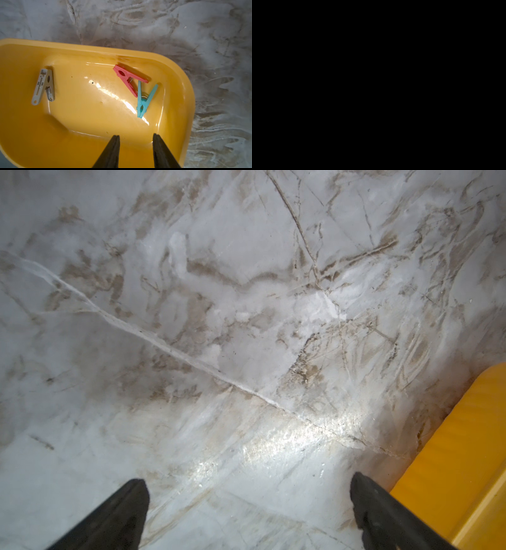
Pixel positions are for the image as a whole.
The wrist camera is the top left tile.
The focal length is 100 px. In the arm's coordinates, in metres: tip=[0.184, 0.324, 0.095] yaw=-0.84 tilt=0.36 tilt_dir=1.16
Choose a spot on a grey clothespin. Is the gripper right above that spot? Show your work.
Grey clothespin: pixel (43, 87)
Where the gripper would land: (143, 111)
Gap right in the picture ≈ -0.162 m
Gap up in the picture ≈ 0.032 m
Picture right, in the arm's axes = (cos(yaw), sin(yaw)) = (cos(-0.84), sin(-0.84)) = (0.667, -0.745)
Picture up, in the arm's axes = (-sin(yaw), cos(yaw)) = (0.745, 0.667)
Move = gap right × picture right + gap up × picture up = -0.162 × (0.667, -0.745) + 0.032 × (0.745, 0.667) = (-0.084, 0.142) m
Target = tip + move = (0.184, 0.324) + (-0.084, 0.142) = (0.100, 0.466) m
Length of the move = √((-0.084)² + 0.142²) = 0.165 m
Lined up (within 0.02 m)? 0.165 ≥ 0.02, so no
